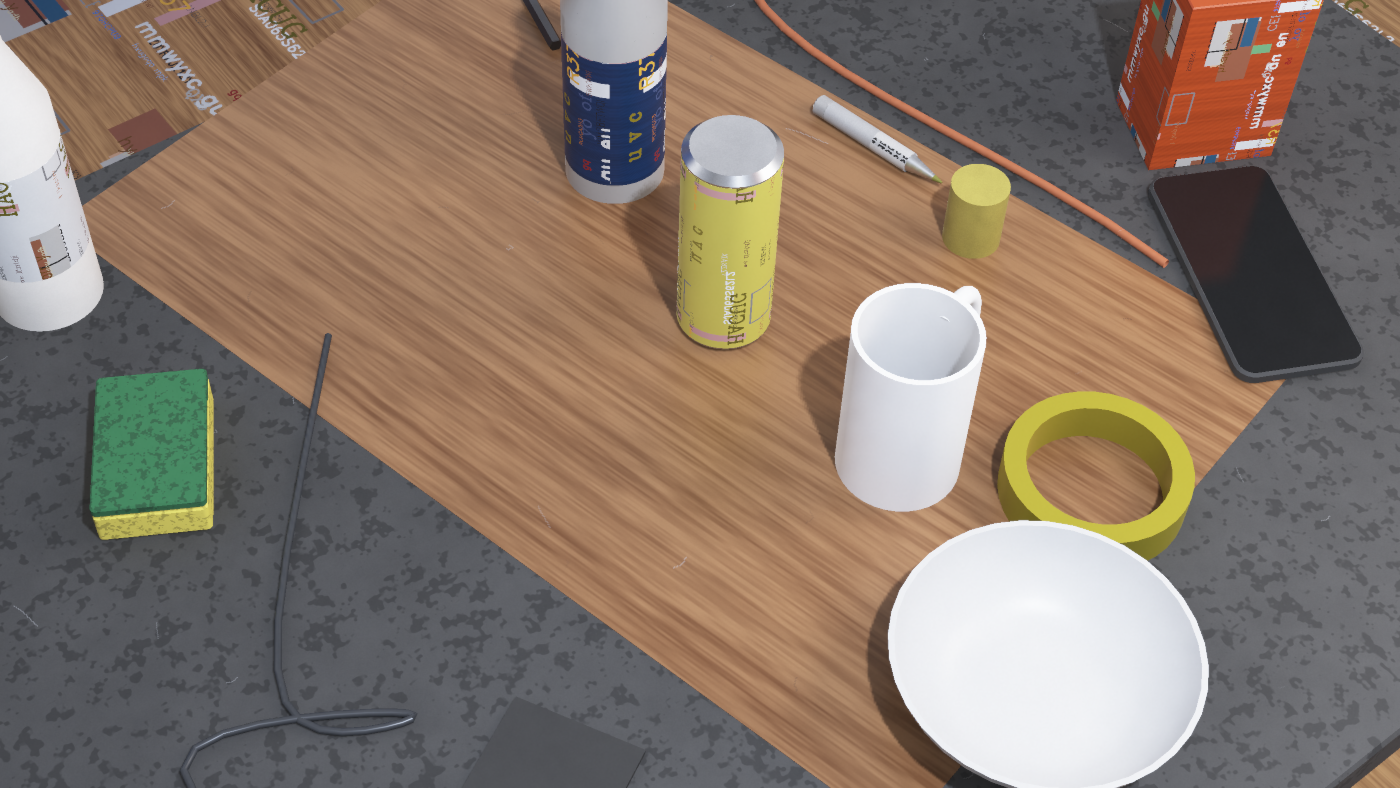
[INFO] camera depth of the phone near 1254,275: 46.0 in
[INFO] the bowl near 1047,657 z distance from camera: 39.6 in
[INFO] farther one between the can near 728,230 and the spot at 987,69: The spot at 987,69
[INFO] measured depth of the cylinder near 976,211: 45.3 in
